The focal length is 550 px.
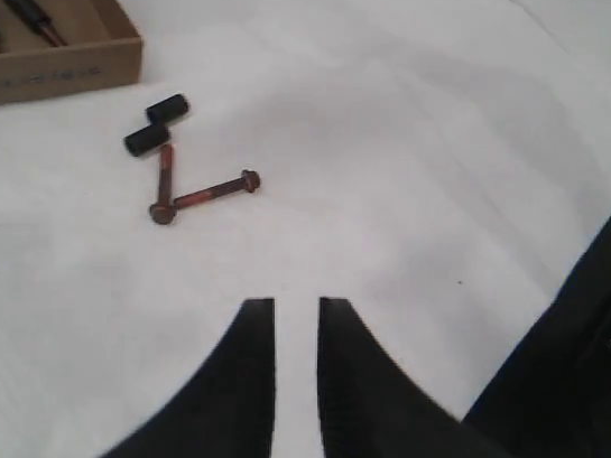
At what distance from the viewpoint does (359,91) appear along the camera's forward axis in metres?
0.556

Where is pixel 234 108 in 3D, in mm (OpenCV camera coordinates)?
(-63, -108, 488)

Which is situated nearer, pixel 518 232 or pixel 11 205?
pixel 11 205

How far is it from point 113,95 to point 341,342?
1.340ft

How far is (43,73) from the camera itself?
397 mm

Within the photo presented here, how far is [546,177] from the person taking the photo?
596mm

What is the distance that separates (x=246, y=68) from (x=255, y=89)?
25 mm

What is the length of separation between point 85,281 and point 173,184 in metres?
0.101

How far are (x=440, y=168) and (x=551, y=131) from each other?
182 millimetres

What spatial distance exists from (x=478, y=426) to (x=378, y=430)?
1.289ft

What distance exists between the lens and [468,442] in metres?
0.069

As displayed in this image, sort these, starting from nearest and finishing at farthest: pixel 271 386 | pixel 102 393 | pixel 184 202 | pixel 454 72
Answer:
pixel 271 386 → pixel 102 393 → pixel 184 202 → pixel 454 72

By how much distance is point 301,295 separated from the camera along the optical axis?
0.425 metres

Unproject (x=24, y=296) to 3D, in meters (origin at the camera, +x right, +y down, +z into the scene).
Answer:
(-0.179, 0.043, 0.355)

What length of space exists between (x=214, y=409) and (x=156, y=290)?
324 millimetres

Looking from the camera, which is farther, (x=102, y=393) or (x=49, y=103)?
(x=49, y=103)

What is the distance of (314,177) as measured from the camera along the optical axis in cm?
48.4

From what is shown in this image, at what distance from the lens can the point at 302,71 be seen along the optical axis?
0.541 m

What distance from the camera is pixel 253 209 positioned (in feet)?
1.464

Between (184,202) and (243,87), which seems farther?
(243,87)

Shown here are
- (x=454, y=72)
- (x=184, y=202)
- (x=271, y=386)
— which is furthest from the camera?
(x=454, y=72)

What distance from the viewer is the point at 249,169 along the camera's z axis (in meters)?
0.462

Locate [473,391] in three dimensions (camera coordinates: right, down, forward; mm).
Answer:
(129, 124, 440)
